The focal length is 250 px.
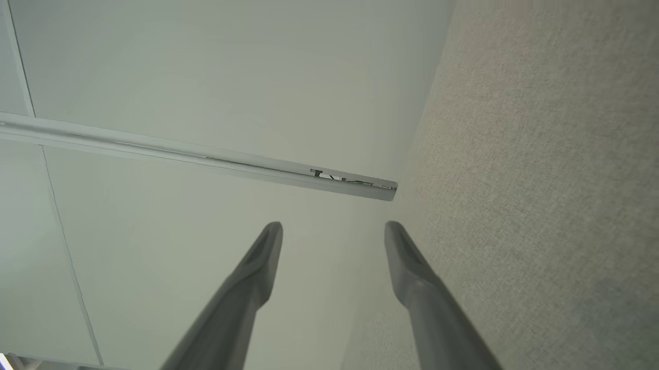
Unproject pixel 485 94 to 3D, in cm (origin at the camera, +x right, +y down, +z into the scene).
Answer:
(13.8, -9.8, 22.1)

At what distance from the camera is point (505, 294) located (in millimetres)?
166

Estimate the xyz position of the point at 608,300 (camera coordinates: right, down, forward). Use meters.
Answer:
(0.130, 0.044, 0.111)

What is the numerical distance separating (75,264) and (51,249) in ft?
0.290

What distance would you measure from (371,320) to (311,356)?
0.801 meters

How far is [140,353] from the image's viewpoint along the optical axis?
3.423ft

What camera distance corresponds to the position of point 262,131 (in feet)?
2.257

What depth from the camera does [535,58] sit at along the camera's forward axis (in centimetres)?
17.0

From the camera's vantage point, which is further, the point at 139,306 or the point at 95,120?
the point at 139,306

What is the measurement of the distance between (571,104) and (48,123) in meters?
1.062

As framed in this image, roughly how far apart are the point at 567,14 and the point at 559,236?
0.140 metres

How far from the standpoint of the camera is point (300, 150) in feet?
2.337

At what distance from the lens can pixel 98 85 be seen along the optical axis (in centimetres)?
62.7

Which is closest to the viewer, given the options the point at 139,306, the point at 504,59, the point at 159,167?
the point at 504,59

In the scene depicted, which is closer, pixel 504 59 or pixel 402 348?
pixel 504 59

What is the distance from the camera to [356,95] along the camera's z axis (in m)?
0.654

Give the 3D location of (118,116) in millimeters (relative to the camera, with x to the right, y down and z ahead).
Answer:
(-561, -238, 663)

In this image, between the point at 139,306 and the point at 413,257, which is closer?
the point at 413,257

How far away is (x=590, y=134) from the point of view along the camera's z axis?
128mm

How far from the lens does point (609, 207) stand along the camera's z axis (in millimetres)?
115

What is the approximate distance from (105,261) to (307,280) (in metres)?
0.697

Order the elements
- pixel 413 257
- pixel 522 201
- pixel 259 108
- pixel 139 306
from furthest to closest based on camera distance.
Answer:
pixel 139 306
pixel 259 108
pixel 522 201
pixel 413 257

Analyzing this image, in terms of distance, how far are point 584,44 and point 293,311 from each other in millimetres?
1005
